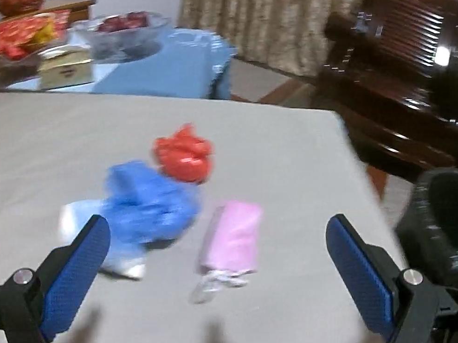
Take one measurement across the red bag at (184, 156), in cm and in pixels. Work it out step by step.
Actual size ≈ 7.0 cm
Opposite edges: (173, 133), (198, 184)
Size in the image = √((198 - 173)² + (184 - 133)²) = 57 px
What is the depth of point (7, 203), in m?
0.265
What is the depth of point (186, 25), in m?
2.493
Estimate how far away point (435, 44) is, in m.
1.280
